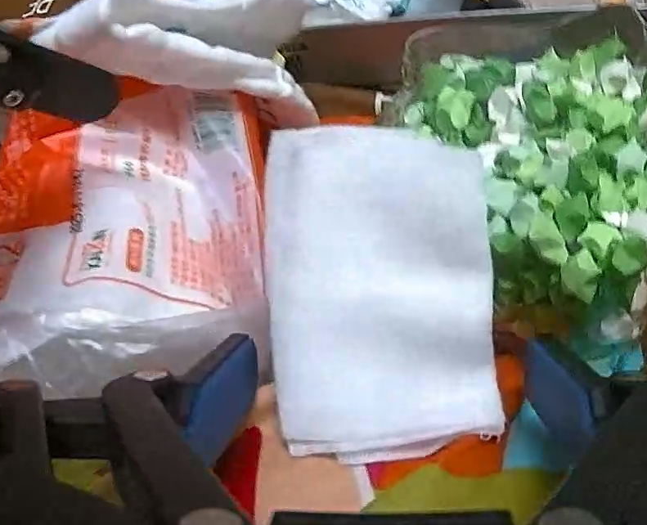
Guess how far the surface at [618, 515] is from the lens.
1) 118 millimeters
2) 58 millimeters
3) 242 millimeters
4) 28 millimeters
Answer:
2
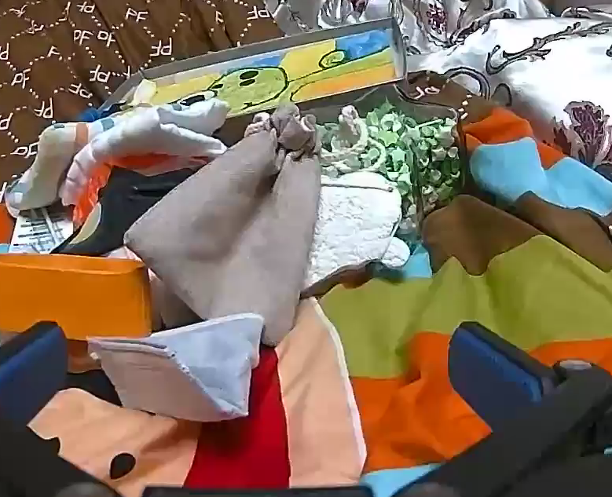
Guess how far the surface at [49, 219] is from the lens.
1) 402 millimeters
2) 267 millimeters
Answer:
1
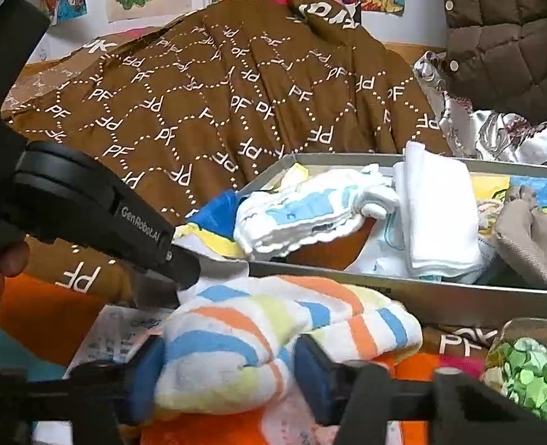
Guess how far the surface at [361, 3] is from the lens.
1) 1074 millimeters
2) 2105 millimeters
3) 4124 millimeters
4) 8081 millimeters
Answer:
1
